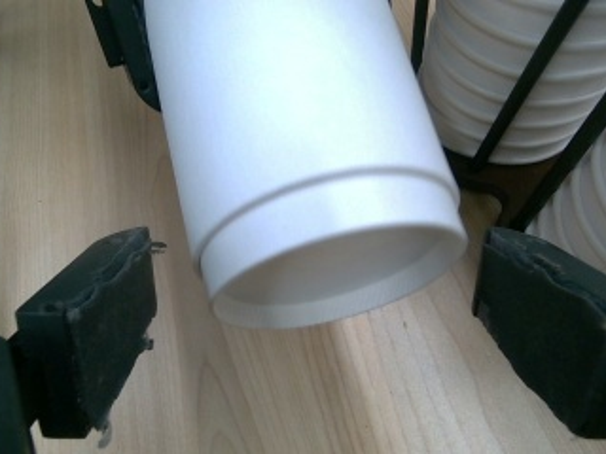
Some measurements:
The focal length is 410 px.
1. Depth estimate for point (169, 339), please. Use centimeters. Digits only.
19.4
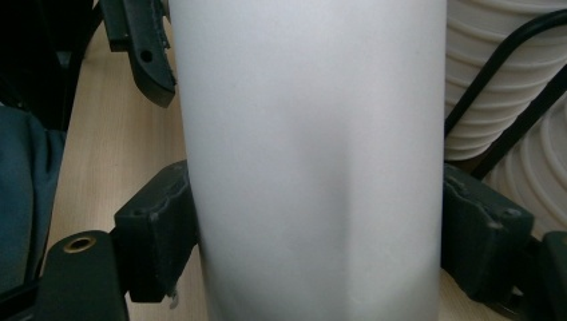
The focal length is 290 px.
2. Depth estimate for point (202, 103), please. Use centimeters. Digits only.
6.5
